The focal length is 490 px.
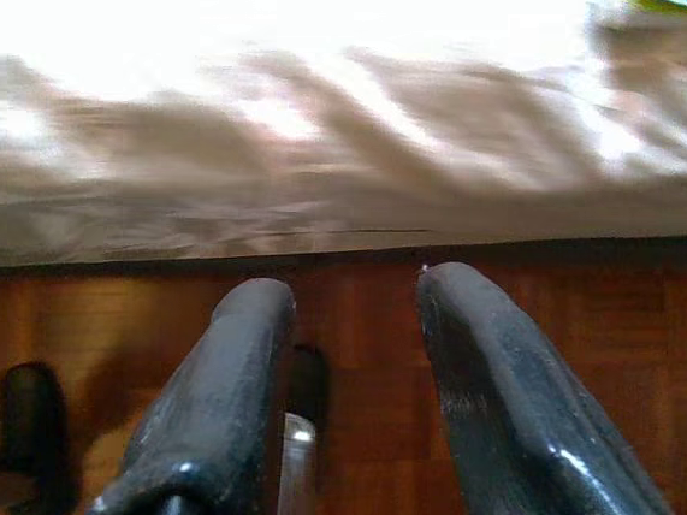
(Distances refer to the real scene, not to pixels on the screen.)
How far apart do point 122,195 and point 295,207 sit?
0.340 ft

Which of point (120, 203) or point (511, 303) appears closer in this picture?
point (511, 303)

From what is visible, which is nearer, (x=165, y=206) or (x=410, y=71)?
(x=410, y=71)

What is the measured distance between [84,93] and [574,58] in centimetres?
25.9

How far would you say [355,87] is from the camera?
25.3 centimetres

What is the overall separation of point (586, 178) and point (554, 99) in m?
0.051

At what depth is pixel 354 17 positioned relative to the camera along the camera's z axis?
0.249m

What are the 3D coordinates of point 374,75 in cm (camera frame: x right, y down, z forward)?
(1.6, -9.6, 25.2)

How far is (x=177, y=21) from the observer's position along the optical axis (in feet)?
0.813

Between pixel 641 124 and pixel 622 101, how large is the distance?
0.017 meters

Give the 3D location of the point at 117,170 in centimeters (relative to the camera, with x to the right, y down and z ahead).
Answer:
(-12.9, -5.0, 27.5)

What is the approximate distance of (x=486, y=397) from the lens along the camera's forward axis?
0.066 m

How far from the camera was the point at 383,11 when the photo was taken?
0.249 metres

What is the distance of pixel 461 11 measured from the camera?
0.249 m

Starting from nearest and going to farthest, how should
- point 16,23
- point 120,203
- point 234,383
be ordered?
point 234,383 → point 16,23 → point 120,203

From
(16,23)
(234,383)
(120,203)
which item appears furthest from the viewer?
(120,203)

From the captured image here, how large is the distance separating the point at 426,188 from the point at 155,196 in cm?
16.3

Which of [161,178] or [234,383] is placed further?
[161,178]

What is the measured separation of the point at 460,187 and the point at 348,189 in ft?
0.216

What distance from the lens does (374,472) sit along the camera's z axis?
693mm

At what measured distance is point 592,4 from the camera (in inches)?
9.79

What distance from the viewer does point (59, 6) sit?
0.248 meters

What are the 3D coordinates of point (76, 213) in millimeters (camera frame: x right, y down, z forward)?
(-174, -29, 315)
